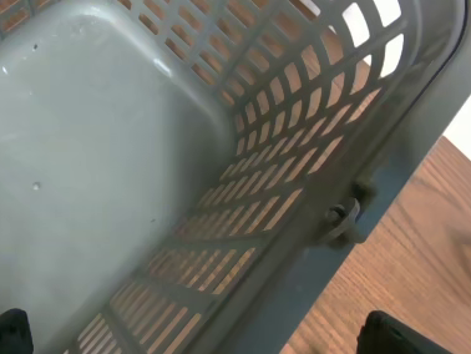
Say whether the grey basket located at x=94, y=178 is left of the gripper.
yes

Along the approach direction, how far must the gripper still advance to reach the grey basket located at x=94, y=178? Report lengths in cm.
Roughly 26.9 cm ahead of the tips.

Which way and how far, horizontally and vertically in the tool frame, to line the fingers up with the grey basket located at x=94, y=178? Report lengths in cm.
You'd move 9.0 cm to the left and 8.3 cm down.

